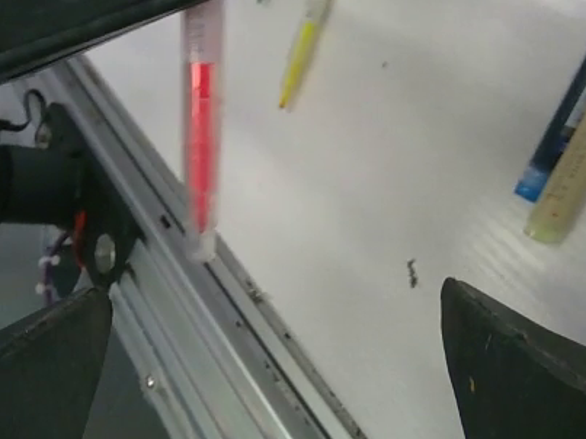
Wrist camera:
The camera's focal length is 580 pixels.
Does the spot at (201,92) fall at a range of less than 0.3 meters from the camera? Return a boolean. true
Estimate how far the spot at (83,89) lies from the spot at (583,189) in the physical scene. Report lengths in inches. 16.7 inches
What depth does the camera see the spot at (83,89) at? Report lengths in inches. 19.4 inches
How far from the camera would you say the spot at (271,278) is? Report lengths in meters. 0.303 meters
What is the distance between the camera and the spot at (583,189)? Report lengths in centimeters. 18.2 centimeters
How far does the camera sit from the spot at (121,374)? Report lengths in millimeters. 423 millimeters
